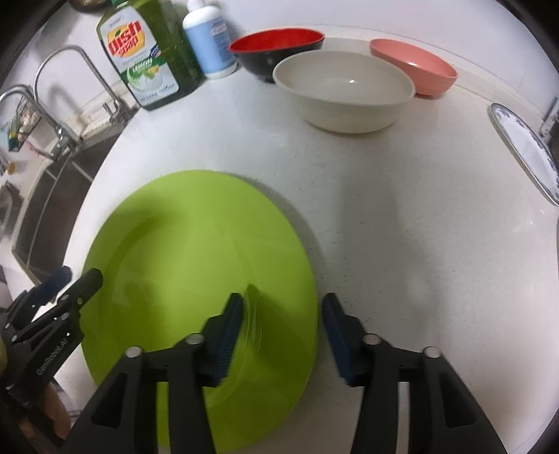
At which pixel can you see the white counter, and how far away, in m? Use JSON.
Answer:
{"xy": [402, 244], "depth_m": 0.129}

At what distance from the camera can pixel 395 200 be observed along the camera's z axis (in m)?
0.141

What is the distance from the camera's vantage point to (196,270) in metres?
0.132

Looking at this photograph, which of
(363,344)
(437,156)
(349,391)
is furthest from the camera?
(437,156)

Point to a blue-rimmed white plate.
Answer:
[524,150]

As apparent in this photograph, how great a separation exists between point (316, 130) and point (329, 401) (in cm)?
21.0

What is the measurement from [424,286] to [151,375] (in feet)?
0.507

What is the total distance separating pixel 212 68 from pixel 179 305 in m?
0.313

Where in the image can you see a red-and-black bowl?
[276,49]

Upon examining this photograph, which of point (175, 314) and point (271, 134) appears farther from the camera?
point (271, 134)

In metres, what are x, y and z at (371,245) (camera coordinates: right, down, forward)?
(0.057, 0.003, 0.132)

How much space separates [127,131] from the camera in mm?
243

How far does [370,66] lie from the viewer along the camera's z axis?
152 millimetres

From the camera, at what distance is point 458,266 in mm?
116

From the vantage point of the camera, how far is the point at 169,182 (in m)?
0.142

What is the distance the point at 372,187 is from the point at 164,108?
309mm

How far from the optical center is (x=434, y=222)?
13.1 cm

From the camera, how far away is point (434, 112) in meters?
0.174

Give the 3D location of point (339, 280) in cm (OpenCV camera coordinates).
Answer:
(3.4, 2.5, 12.7)

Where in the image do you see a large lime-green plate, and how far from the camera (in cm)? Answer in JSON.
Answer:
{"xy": [192, 262], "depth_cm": 13.4}

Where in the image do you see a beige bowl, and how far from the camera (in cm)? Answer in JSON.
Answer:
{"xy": [344, 91], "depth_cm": 17.9}

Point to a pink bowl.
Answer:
[416,66]

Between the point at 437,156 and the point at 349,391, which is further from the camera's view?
the point at 437,156
